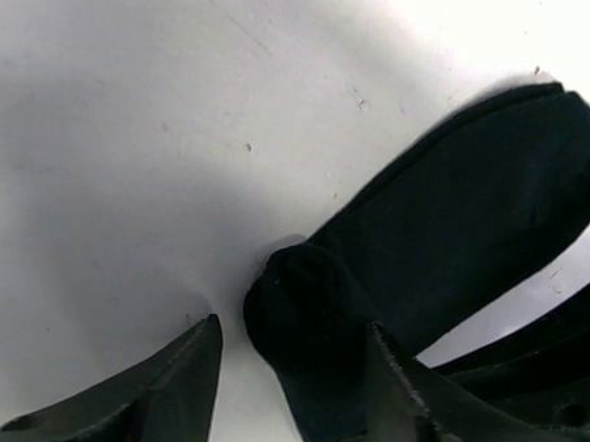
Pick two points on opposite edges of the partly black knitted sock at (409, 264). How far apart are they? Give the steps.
Physical span ~ 14.8 cm
Endpoints: (291, 408), (557, 85)
Span in the image = sqrt((557 - 291)**2 + (408 - 85)**2) = 418 px
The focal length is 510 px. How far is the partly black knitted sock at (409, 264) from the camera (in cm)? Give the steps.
Depth = focal length * physical span / span in the image = 510 * 14.8 / 418 = 18.1 cm
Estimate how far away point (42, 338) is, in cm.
12.3
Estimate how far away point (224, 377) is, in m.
0.165
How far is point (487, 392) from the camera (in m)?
0.173
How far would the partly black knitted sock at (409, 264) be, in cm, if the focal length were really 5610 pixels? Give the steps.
Depth = focal length * physical span / span in the image = 5610 * 14.8 / 418 = 198.6 cm
